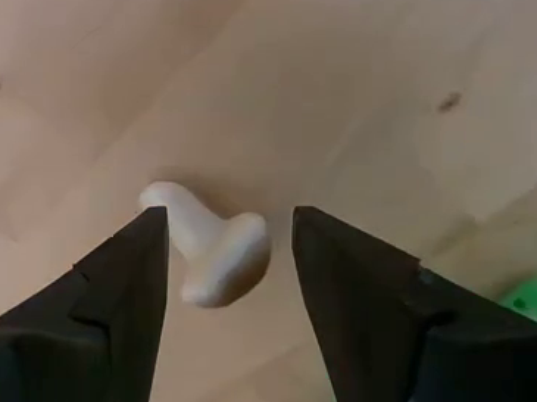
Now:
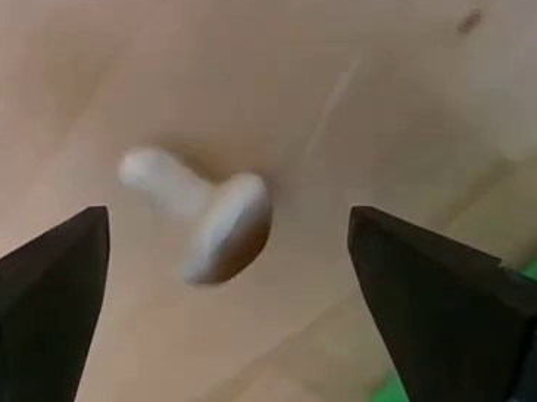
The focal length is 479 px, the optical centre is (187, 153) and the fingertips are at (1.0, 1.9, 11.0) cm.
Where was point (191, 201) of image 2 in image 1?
[204, 233]
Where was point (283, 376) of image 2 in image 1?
[261, 393]
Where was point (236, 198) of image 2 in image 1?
[243, 234]
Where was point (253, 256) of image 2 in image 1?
[254, 287]
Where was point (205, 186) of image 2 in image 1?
[216, 220]
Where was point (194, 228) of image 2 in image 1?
[206, 257]
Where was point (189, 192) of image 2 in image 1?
[202, 224]
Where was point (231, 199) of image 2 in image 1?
[239, 235]
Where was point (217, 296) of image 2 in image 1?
[212, 319]
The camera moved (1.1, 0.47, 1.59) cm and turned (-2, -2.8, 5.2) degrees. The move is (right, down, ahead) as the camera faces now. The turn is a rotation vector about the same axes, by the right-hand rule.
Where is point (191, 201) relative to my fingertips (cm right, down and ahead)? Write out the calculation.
Same point in image 1: (204, 233)
Lens distortion: small
Corrected for the turn = (204, 233) rotated by (2, 2.8, -5.2) degrees = (234, 213)
Shift in x = 234 − 191 = 43 px
Pixels from centre = 234 − 187 = 47 px
Depth = (focal length × move right − pixels from centre × move ahead) ÷ shift = (479 × 1.1 − 47 × 1.59) ÷ 43 = (526.9 − 74.73) ÷ 43 = 452.17 ÷ 43 = 10.5 cm
Right of the camera = (x − centre x) × depth ÷ focal length = (191 − 187) × 10.5 ÷ 479 = 0.1 cm
Down from the camera = (y − centre y) × depth ÷ focal length = (201 − 153) × 10.5 ÷ 479 = 1.1 cm
Offset = (right, down, depth) − fingertips = (0.1, 1.1, 10.5) − (1.0, 1.9, 11.0) = (-0.9, -0.8, -0.5) cm
Between the fingers? yes
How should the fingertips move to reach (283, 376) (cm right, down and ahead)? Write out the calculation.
Same point in image 1: (261, 393)
Lens distortion: small
Corrected for the turn = (261, 393) rotated by (2, 2.8, -5.2) degrees = (304, 366)
Shift in x = 304 − 283 = 21 px
Pixels from centre = 304 − 187 = 117 px
Depth = (focal length × move right − pixels from centre × move ahead) ÷ shift = (479 × 1.1 − 117 × 1.59) ÷ 21 = (526.9 − 186.03) ÷ 21 = 340.87 ÷ 21 = 16.2 cm
Right of the camera = (x − centre x) × depth ÷ focal length = (283 − 187) × 16.2 ÷ 479 = 3.2 cm
Down from the camera = (y − centre y) × depth ÷ focal length = (376 − 153) × 16.2 ÷ 479 = 7.5 cm
Offset = (right, down, depth) − fingertips = (3.2, 7.5, 16.2) − (1.0, 1.9, 11.0) = (2.2, 5.6, 5.2) cm
Between the fingers? no
